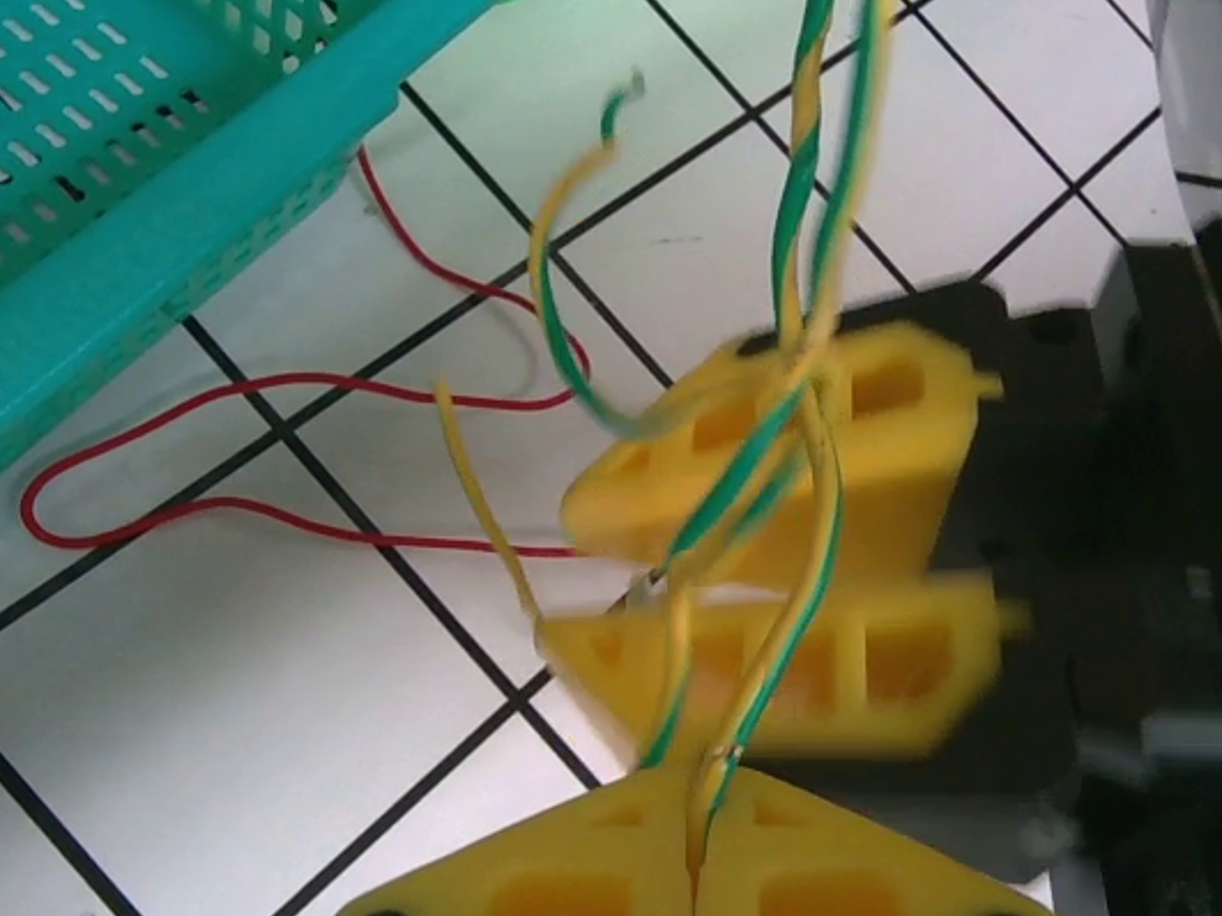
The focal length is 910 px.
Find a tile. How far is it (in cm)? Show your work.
Pixel: (233, 693)
Edge pixels: (111, 561), (350, 838)
Span in pixels = sqrt((350 - 111)^2 + (838 - 561)^2) = 366 px
Real span ≈ 9.4 cm
Distance from the camera = focal length * real span / span in pixels = 910 * 9.4 / 366 = 23.4 cm
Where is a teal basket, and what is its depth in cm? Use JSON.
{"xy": [166, 86], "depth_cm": 26.6}
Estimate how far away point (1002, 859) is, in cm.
10.5
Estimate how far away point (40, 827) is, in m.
0.212
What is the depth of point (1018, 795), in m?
0.089
